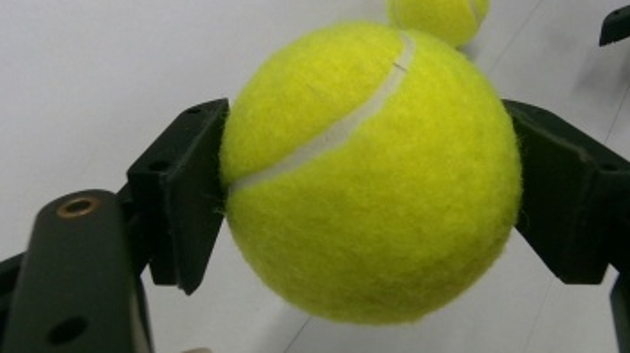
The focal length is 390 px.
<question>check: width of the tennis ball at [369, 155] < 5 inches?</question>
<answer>Yep</answer>
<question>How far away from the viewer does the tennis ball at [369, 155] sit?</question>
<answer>7 centimeters</answer>
